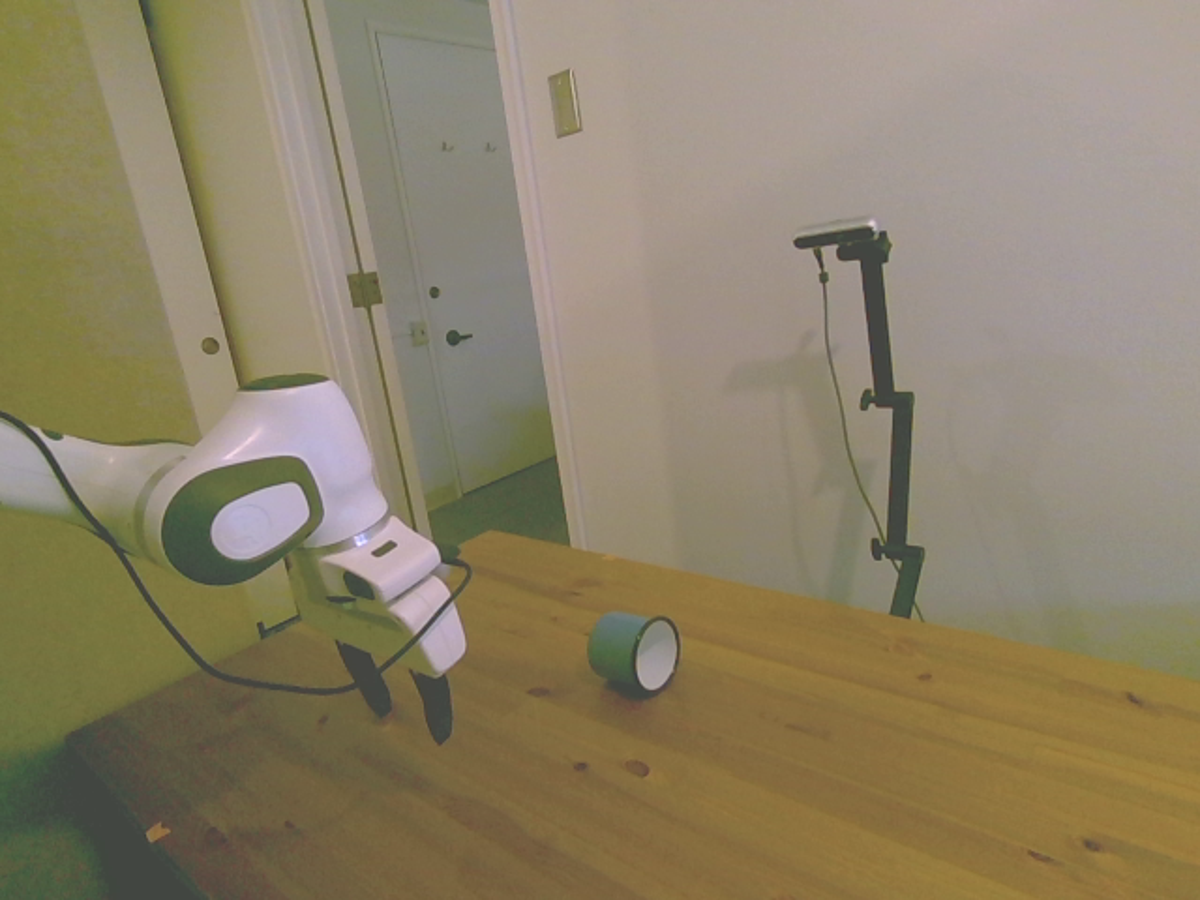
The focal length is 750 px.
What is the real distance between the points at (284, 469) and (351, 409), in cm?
8.3
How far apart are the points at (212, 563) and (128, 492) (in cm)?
9.9
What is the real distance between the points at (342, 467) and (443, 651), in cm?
16.9
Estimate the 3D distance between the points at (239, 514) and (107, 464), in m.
0.136
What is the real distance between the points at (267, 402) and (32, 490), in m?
0.165
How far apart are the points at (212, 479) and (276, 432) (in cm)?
5.9
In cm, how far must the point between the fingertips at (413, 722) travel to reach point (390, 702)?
4.1
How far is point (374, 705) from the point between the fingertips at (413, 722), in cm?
4.4
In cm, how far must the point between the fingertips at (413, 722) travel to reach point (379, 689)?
4.8
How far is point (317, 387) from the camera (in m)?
0.574
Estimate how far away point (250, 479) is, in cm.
51.9
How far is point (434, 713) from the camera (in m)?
0.663
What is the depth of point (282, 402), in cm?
55.6
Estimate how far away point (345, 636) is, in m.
0.678
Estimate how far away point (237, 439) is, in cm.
53.7
